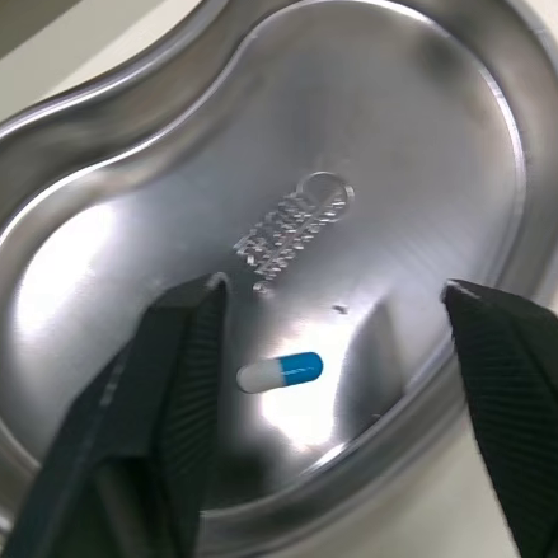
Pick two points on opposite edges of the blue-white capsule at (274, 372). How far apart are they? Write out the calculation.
True size ~ 2.2 cm
Endpoints: (237, 381), (322, 363)
Size in pixels = sqrt((322 - 237)**2 + (381 - 363)**2) = 87 px
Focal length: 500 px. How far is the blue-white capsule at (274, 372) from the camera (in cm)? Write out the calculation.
Depth = focal length * true size / size in pixels = 500 * 2.2 / 87 = 12.6 cm
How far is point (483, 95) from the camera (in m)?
0.153
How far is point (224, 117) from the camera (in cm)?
14.3
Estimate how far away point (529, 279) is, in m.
0.126
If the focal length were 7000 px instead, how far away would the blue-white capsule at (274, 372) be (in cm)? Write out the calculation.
Depth = focal length * true size / size in pixels = 7000 * 2.2 / 87 = 177.0 cm
